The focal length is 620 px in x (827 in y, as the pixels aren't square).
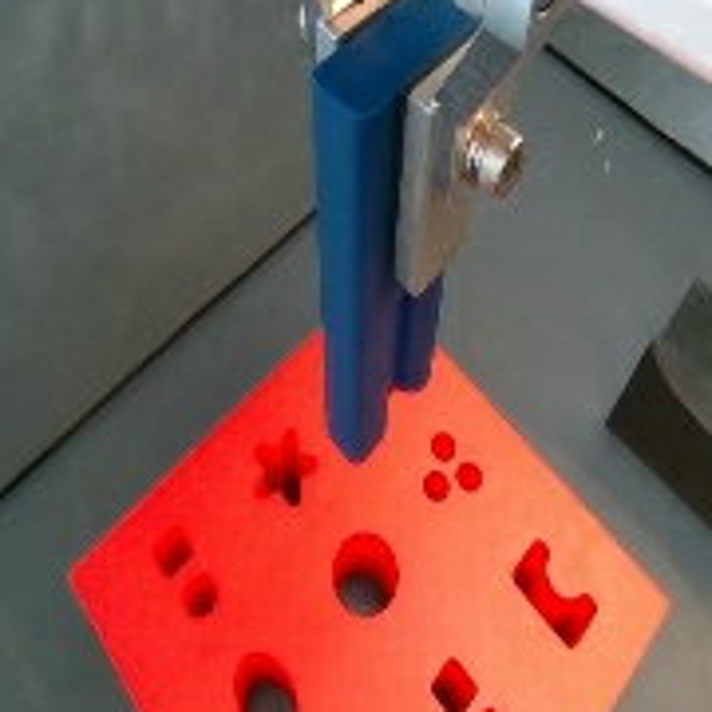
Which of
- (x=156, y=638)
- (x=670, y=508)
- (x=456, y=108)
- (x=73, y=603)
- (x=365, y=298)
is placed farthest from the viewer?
(x=670, y=508)

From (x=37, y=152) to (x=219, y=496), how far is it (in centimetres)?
20.5

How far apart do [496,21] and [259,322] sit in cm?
37.1

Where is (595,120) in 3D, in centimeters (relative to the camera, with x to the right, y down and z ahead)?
(22.2, -16.4, 57.3)

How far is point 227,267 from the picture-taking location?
463 millimetres

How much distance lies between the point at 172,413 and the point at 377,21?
33.6 centimetres

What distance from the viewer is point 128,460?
41.2cm

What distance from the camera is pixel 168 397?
0.433 meters

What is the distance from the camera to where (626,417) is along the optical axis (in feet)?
1.365

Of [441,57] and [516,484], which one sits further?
[516,484]

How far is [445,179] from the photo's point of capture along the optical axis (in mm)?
119

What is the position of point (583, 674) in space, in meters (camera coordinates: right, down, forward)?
(0.116, 0.121, 0.315)

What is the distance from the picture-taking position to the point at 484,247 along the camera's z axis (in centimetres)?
50.2

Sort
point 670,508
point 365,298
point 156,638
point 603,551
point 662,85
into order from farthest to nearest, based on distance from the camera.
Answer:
point 662,85
point 670,508
point 603,551
point 156,638
point 365,298

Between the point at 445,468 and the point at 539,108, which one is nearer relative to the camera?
the point at 445,468

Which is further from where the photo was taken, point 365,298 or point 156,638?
point 156,638

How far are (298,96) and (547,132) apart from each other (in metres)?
0.233

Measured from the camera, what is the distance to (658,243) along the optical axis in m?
0.510

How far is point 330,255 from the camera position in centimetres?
14.4

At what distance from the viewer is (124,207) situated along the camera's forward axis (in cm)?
42.0

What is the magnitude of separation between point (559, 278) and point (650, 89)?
20.1 cm

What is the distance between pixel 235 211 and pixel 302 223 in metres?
0.063

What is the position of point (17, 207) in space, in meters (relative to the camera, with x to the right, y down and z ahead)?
(-0.213, -0.070, 0.386)
